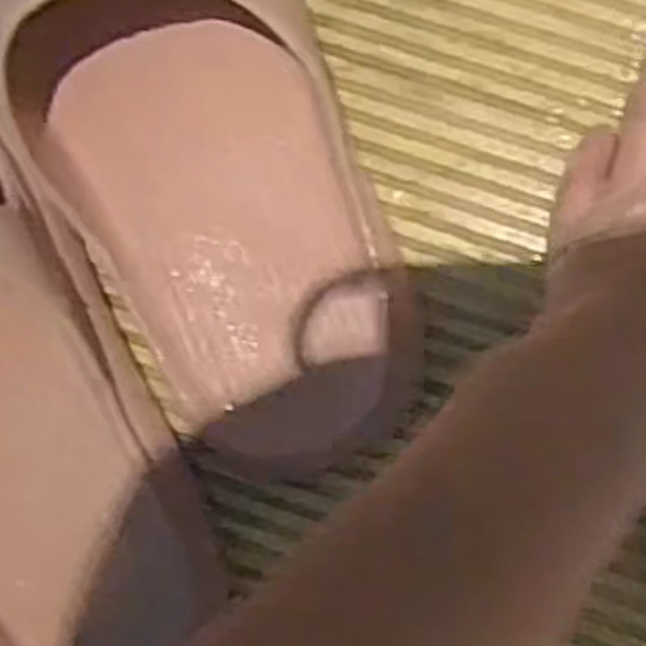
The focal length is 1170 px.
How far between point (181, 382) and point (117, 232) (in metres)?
0.053

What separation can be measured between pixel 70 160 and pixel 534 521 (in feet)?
0.704

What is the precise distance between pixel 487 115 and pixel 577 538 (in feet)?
0.613

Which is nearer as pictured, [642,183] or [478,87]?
[642,183]

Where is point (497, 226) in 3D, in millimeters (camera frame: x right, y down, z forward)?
(58, -32, 385)

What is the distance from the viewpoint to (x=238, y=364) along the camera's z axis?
382 millimetres

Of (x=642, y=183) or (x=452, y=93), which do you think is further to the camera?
(x=452, y=93)

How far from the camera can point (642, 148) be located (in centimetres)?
33.6

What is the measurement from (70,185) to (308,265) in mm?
81

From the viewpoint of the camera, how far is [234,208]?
1.264 feet

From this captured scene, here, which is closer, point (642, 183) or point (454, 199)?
point (642, 183)

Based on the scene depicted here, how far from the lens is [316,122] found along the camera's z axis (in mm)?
374

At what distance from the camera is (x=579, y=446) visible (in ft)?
0.805

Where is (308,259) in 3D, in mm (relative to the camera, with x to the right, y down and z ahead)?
(-4, -21, 382)

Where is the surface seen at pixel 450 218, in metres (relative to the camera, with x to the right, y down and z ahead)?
(0.043, -0.035, 0.388)

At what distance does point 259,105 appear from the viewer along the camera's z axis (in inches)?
14.95

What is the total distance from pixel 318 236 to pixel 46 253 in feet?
0.292

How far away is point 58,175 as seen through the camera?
0.384 m

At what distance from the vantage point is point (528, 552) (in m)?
0.233

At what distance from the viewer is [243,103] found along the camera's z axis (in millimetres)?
380

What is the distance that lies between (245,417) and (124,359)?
1.82 inches
